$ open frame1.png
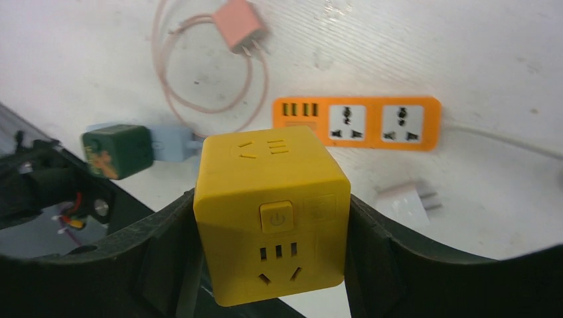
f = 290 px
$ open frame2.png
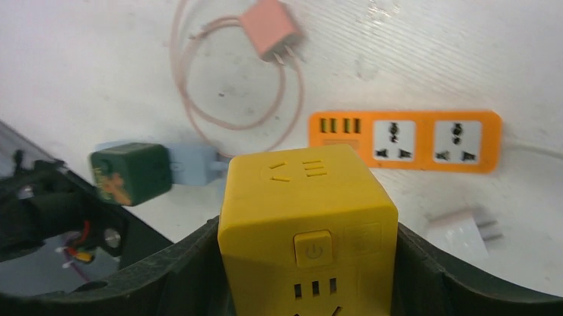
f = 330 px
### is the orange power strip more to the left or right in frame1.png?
right

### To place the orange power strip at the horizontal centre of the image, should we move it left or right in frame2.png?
left

